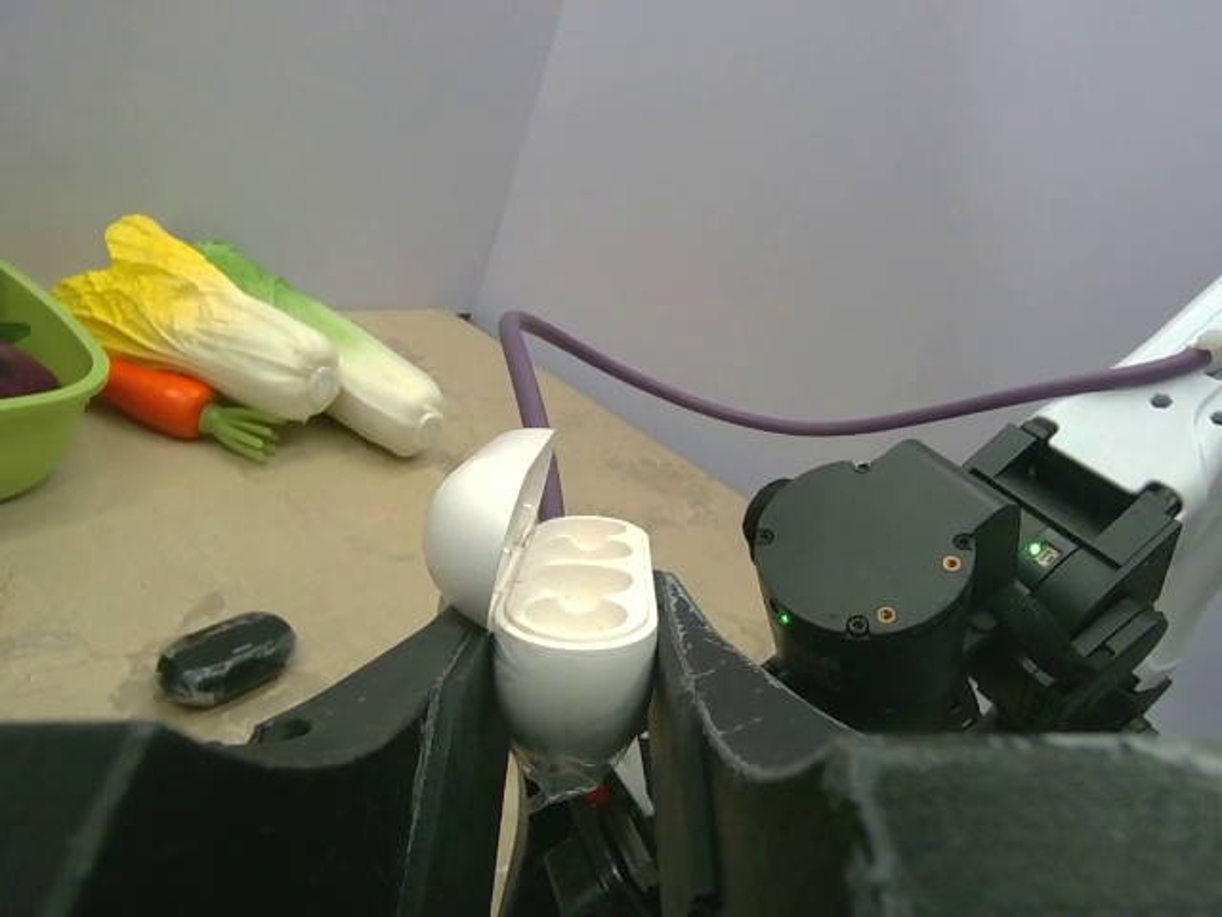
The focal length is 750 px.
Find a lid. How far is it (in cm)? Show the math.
Position in the image: (485, 507)
Endpoints: (438, 490), (530, 534)
Apparent span = √((530 − 438)² + (534 − 490)²) = 102 px
Actual span ≈ 1.6 cm
Depth = focal length × actual span / apparent span = 750 × 1.6 / 102 = 11.8 cm
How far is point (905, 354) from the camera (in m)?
0.74
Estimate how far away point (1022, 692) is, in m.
0.24
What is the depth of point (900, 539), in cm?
19.0
